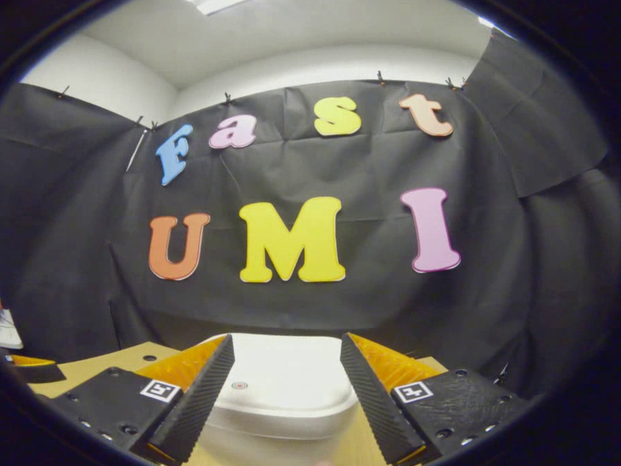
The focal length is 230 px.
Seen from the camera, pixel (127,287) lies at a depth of 724 millimeters.
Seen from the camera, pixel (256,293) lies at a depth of 694 millimeters.
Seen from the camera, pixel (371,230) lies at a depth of 676 millimeters.
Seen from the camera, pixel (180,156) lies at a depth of 871 millimeters.
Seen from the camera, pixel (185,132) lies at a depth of 906 millimeters.
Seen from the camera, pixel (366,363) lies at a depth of 100 millimeters.
